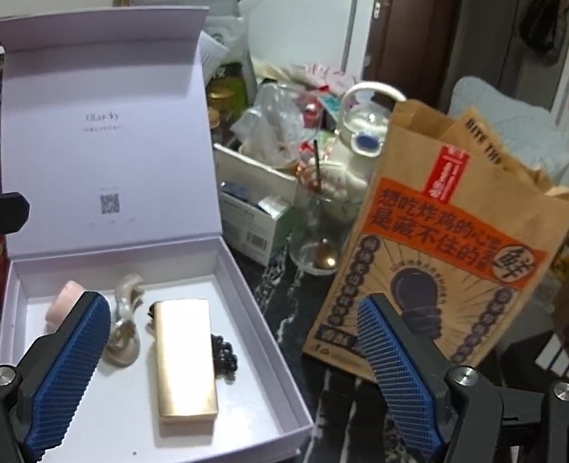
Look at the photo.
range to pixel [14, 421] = 6.1 cm
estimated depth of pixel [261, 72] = 84.8 cm
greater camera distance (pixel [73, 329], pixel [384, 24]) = pixel [384, 24]
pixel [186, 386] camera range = 26.8 cm
